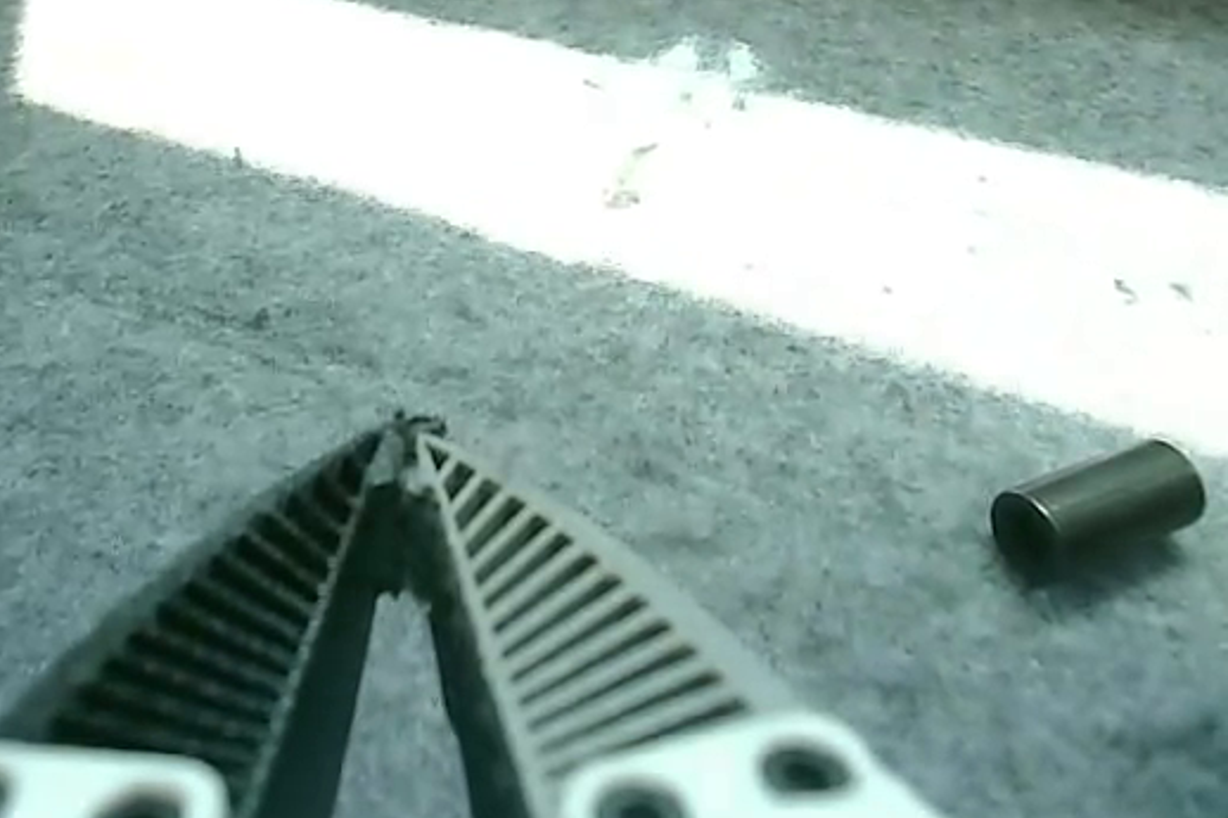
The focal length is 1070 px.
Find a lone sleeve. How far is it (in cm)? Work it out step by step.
Location: (1101, 506)
Endpoints: (994, 540), (1197, 474)
Size in the image = √((1197 - 994)² + (540 - 474)²) = 213 px
Real size ≈ 3.9 cm
Depth = focal length × real size / size in the image = 1070 × 3.9 / 213 = 19.6 cm
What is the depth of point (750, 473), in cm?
22.0
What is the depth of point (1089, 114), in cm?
29.3
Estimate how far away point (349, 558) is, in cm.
10.6
